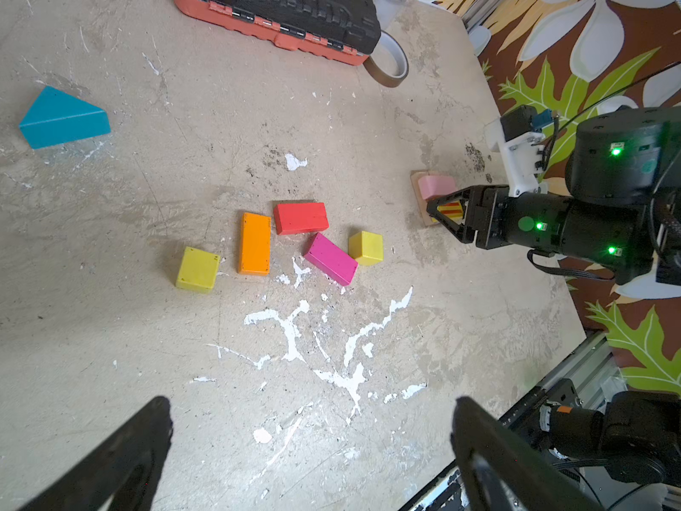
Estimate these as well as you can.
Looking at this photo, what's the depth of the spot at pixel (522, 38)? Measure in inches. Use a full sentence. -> In camera coordinates, the spot at pixel (522, 38) has a depth of 26.9 inches.
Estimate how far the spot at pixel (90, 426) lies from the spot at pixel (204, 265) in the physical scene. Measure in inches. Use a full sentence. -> The distance from the spot at pixel (204, 265) to the spot at pixel (90, 426) is 5.3 inches.
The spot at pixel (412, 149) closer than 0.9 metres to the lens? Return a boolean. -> True
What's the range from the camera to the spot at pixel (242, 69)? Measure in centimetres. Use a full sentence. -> The distance between the lens and the spot at pixel (242, 69) is 33.7 centimetres.
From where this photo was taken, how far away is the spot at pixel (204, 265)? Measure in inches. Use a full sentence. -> From where the picture was taken, the spot at pixel (204, 265) is about 9.2 inches away.
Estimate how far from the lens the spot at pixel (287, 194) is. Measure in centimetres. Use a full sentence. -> The depth of the spot at pixel (287, 194) is 33.0 centimetres.
